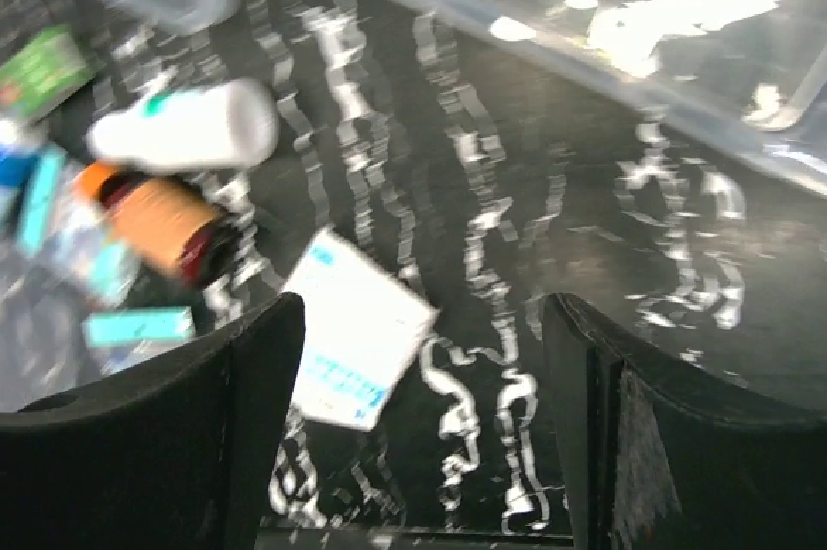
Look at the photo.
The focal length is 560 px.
Q: Relative to my fingertips, how far to the side is the white bottle at [220, 127] (millimeters)?
A: left: 109
Q: In this picture, the green label at [48, 71] is left of the gripper or right?
A: left
Q: How far is the green label at [48, 71] in front of your fingers, counting only the direction they point (millimeters)? Number only.
A: 218
Q: How far ahead of the fingertips is the orange cap, measured along the gripper's pointing direction (millimeters)? Number only.
A: 162
Q: Which direction, left or right, aligns the end effector with the orange cap?
A: left
Q: If the gripper moves 270 mm in the direction it points, is it still short of the white bottle at [220, 127], or not?
A: No
